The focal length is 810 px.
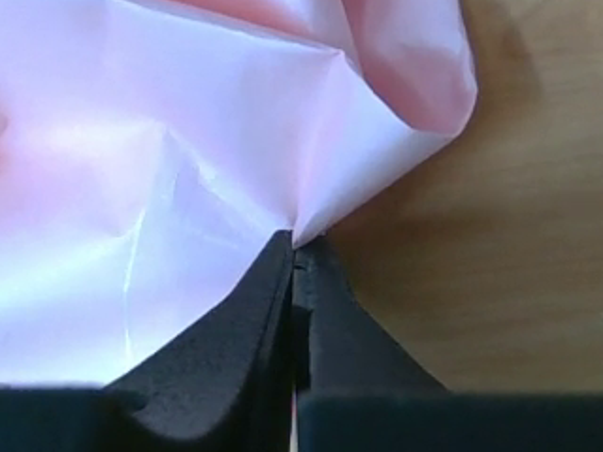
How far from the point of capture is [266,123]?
0.449 feet

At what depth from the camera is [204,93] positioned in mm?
140

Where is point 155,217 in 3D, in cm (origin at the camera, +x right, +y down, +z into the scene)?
(-2.8, -0.2, 15.7)

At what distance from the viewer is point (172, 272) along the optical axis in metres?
0.155

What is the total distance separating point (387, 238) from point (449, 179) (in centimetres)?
1.6

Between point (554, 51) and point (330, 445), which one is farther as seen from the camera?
point (554, 51)

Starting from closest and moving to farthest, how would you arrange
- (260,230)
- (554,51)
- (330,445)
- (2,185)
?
(330,445)
(554,51)
(260,230)
(2,185)

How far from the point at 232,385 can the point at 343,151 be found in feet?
0.183

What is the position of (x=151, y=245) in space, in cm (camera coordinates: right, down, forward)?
(-2.8, 0.3, 15.7)

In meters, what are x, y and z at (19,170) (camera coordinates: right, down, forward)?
(-0.059, -0.012, 0.173)

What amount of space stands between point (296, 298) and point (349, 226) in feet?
0.130

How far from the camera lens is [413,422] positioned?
3.3 centimetres

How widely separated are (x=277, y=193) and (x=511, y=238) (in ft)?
0.133

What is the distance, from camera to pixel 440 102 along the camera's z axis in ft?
0.425

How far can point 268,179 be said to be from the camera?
0.142m

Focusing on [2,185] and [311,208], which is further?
[2,185]

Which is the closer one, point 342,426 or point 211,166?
point 342,426

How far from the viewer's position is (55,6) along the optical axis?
143 millimetres

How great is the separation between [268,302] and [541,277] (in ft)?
0.154

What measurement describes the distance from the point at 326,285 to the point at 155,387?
3.9 centimetres

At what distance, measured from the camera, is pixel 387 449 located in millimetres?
33

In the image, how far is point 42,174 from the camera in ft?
0.559

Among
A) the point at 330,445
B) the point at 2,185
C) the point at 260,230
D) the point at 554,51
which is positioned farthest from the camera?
the point at 2,185
